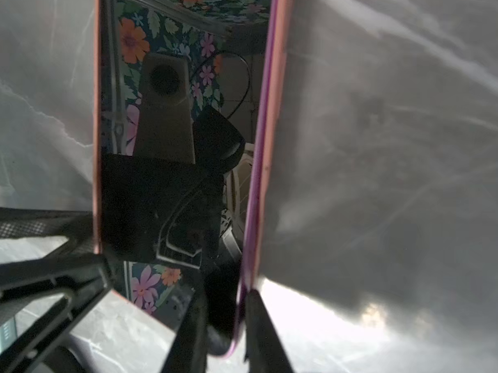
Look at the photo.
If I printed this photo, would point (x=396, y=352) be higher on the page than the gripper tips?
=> No.
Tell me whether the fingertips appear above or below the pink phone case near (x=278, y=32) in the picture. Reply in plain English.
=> The fingertips appear below the pink phone case near (x=278, y=32) in the picture.
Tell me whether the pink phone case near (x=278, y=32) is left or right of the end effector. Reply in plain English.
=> To center on the pink phone case near (x=278, y=32), the arm must translate right.
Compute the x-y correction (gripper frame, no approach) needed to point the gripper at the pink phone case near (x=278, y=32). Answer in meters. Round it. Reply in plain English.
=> Aligning the claw with the pink phone case near (x=278, y=32) in the gripper's frame takes 0.02 meters right and 0.08 meters up.
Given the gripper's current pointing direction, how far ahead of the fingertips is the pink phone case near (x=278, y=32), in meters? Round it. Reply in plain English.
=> Counting only the direction the gripper points, the pink phone case near (x=278, y=32) is ahead of the jaw tips by 0.03 meters.
